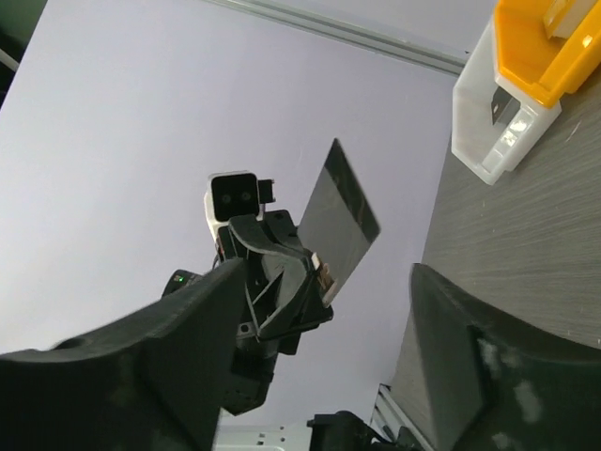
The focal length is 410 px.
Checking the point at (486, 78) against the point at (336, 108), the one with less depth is the point at (486, 78).
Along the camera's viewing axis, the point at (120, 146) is 0.88 m out.
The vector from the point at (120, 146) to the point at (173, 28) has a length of 0.28 m.
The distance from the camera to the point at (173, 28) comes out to 0.91 m.
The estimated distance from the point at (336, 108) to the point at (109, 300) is 0.62 m.
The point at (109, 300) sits 0.84 m from the camera.
